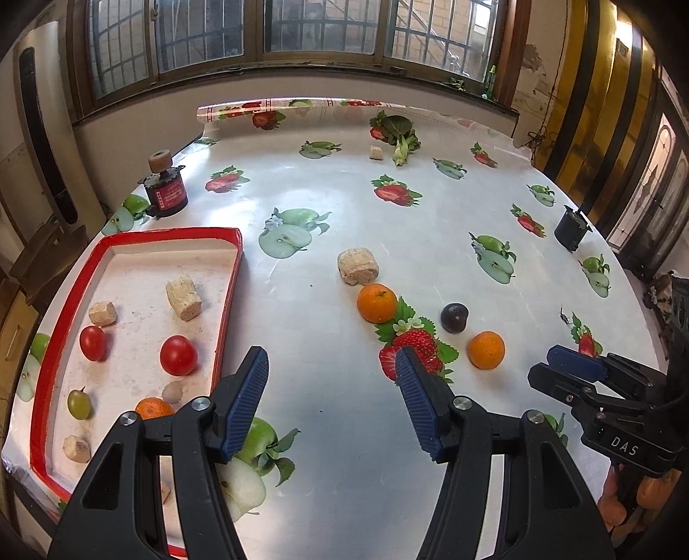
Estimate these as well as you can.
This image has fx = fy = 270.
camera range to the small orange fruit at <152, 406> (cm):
14.1
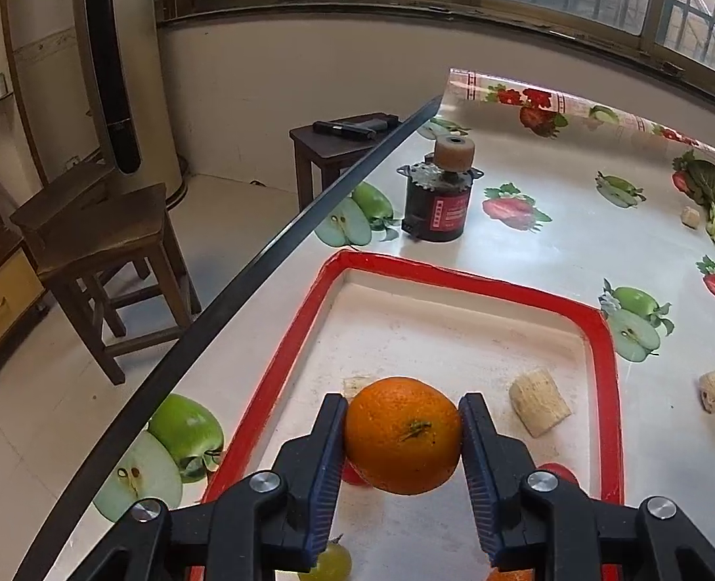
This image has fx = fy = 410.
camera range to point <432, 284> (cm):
28.9
